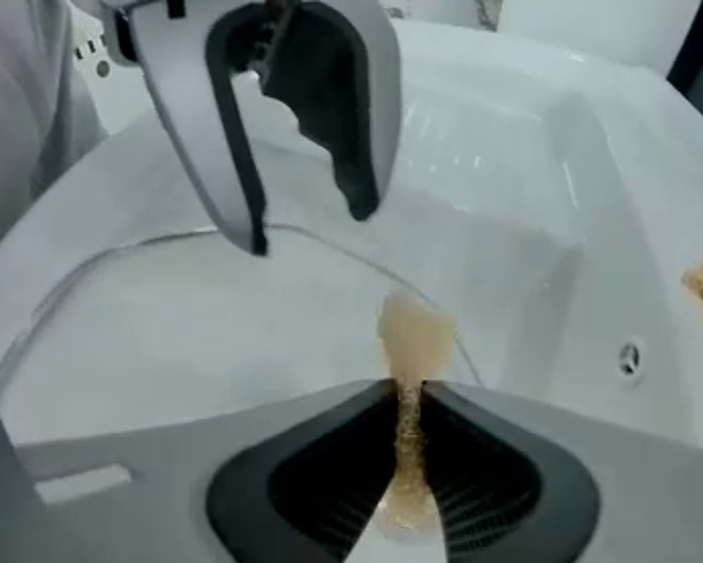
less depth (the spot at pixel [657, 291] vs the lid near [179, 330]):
the spot at pixel [657, 291]
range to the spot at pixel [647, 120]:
169 mm
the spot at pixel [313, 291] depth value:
267 mm
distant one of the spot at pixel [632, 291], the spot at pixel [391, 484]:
the spot at pixel [632, 291]
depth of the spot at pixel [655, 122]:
165 mm
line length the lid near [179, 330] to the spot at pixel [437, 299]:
216 mm
